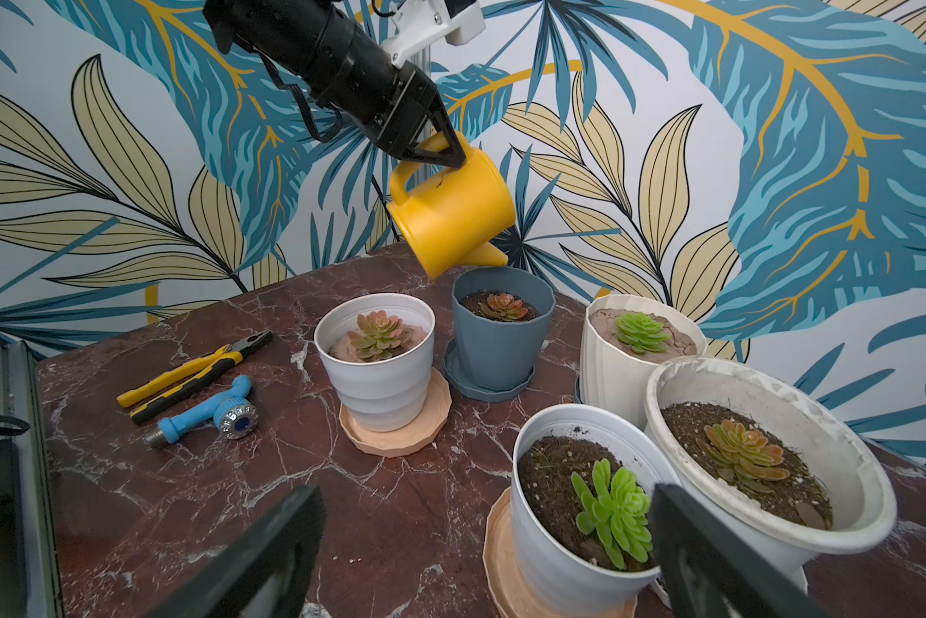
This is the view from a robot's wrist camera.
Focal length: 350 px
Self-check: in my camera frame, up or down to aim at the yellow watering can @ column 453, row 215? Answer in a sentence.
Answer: To face the yellow watering can @ column 453, row 215 head-on, the arm should shift in its camera frame up.
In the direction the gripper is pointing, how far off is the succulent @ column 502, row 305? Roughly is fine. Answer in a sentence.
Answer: Along the tool axis, the succulent @ column 502, row 305 sits beyond the tool tip by 12 in.
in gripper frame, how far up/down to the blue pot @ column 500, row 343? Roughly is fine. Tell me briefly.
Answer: Move 4 in down.
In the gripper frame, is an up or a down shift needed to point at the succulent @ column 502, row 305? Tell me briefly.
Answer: Move the gripper down.
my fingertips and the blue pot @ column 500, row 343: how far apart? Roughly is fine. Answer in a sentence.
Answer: Distance from the claw tips to the blue pot @ column 500, row 343 is estimated at 10 in.
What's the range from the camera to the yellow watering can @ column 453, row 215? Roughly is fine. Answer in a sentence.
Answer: In camera coordinates, the yellow watering can @ column 453, row 215 has a depth of 13 in.
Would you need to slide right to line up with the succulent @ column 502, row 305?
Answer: yes
